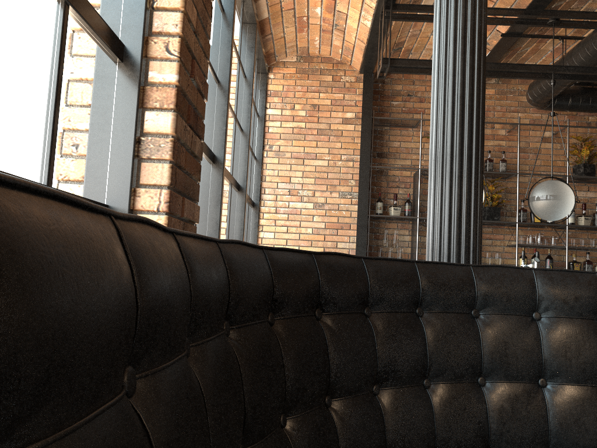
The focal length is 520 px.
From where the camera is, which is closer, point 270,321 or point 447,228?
point 270,321

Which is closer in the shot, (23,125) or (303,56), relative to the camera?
(23,125)

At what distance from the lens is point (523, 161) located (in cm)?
633

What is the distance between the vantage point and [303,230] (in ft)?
19.4

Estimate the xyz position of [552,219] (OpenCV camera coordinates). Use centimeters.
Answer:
(208, -4, 424)

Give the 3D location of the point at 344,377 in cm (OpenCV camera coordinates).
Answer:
(10, 32, 107)

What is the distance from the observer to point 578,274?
1445mm

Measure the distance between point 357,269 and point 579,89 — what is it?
561 centimetres

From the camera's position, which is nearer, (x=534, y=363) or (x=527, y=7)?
(x=534, y=363)

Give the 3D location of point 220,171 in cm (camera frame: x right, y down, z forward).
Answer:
(-52, -35, 347)

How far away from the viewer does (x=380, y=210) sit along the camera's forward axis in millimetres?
6105

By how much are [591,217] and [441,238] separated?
197 inches

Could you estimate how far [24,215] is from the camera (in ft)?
0.86

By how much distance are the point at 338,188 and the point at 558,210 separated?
244 centimetres

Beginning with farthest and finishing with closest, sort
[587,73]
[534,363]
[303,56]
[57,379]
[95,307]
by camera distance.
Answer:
[303,56]
[587,73]
[534,363]
[95,307]
[57,379]

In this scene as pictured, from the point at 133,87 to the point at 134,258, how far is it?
150cm

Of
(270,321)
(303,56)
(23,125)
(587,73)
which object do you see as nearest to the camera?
(270,321)

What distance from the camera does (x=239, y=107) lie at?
15.0 ft

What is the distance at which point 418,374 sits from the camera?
49.2 inches

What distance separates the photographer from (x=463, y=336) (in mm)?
1332

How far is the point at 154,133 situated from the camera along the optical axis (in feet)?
5.86

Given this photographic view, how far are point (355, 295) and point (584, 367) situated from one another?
685 mm

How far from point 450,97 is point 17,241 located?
1878 mm
